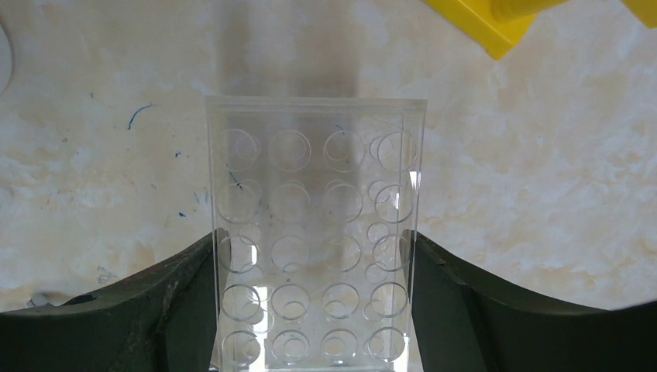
depth of point (245, 245): 5.1 inches
camera range to point (45, 246): 7.4 inches
camera depth of point (523, 16): 6.1 inches
point (554, 214) distance from lens: 8.8 inches
closer: point (532, 194) or point (477, 349): point (477, 349)
